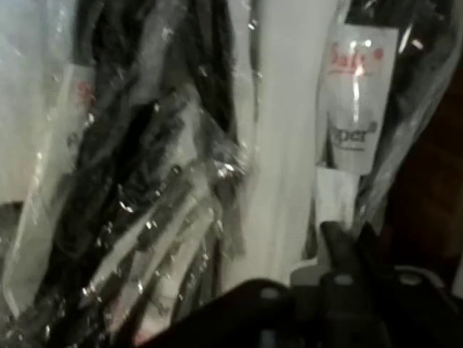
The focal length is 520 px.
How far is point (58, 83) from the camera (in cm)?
20.9
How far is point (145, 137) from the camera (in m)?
0.23
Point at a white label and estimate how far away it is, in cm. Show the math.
Location: (361, 52)
Endpoints: (340, 169), (365, 26)
Size in the image = √((365 − 340)² + (169 − 26)²) = 145 px
Physical size ≈ 4.1 cm
Distance = focal length × physical size ÷ size in the image = 520 × 4.1 ÷ 145 = 14.7 cm
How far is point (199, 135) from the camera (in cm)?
22.8
